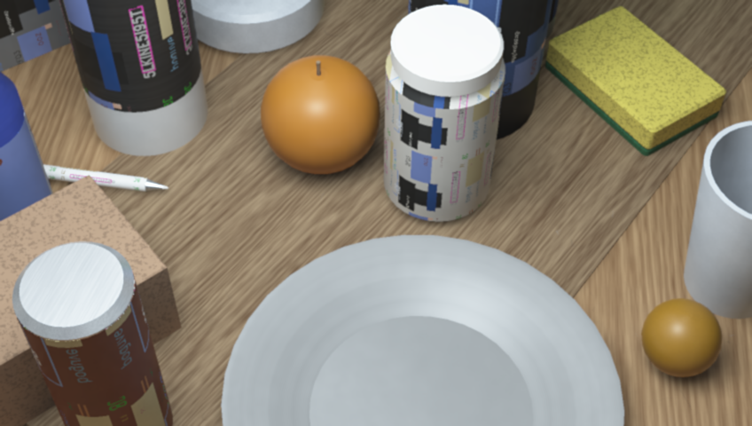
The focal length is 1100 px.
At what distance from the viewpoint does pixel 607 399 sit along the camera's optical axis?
576mm

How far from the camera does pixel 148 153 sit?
70.6 cm

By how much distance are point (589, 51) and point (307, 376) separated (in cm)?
30.1

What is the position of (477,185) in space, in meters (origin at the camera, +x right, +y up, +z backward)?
(0.061, 0.016, -0.655)

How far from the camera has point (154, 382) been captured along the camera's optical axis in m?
0.54

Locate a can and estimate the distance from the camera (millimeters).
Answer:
[91, 337], 470 millimeters

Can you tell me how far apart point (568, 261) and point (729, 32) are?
24.7cm

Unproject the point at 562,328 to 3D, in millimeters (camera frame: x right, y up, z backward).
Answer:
(103, -64, -607)

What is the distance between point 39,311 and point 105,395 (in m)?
0.06

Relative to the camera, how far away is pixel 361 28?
0.79m

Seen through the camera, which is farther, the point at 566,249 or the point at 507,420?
the point at 566,249

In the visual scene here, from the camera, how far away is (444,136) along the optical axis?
0.61m

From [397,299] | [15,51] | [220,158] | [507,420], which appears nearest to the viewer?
[507,420]

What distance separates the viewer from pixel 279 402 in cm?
58.4

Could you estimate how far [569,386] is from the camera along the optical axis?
1.933 feet

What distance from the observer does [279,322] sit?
60.8 centimetres

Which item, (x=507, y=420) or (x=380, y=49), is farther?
(x=380, y=49)

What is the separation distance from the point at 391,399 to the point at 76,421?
0.544ft

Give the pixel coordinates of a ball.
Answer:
[681,337]
